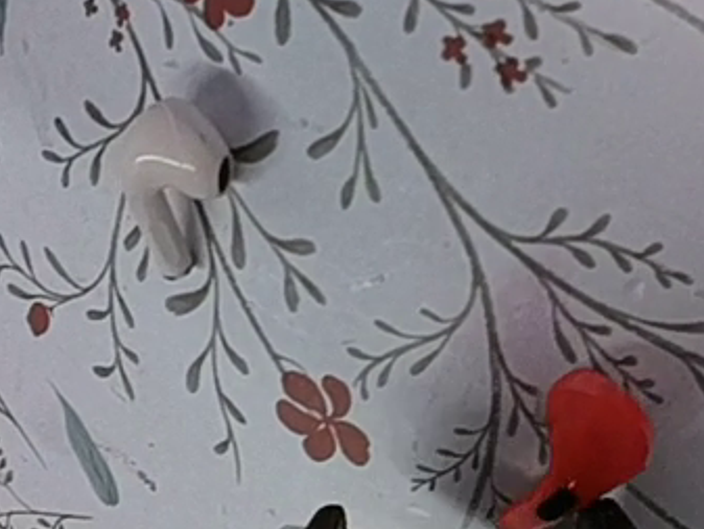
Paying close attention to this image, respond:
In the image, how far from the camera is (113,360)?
0.145 m

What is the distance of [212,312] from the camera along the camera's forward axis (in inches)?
4.96

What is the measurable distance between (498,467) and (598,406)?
2.0 cm

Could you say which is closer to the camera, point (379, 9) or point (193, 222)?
point (379, 9)

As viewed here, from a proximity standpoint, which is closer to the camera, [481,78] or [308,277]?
[481,78]

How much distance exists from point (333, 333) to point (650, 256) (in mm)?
51

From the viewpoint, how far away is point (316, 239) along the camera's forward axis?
0.363ft

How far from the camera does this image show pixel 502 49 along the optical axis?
0.291 ft

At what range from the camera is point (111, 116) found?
0.128m

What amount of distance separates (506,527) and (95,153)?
10.0cm

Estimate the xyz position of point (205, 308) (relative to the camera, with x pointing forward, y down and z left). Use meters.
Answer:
(0.127, 0.008, 0.026)

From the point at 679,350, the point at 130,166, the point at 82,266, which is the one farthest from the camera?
the point at 82,266

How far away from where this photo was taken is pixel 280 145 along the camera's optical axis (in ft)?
0.360

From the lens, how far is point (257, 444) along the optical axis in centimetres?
12.9

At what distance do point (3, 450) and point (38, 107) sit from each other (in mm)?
102

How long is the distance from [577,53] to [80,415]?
0.133m

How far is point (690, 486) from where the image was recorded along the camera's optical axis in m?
0.090

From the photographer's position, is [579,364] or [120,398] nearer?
[579,364]

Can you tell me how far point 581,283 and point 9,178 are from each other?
12.6 cm

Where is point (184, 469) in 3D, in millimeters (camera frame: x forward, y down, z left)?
(142, 43, 35)

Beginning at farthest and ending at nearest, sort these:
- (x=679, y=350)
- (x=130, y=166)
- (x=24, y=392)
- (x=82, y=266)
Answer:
(x=24, y=392)
(x=82, y=266)
(x=130, y=166)
(x=679, y=350)

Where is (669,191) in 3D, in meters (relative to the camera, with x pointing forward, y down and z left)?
(0.082, -0.009, -0.039)

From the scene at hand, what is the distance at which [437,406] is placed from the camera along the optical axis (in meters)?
0.108
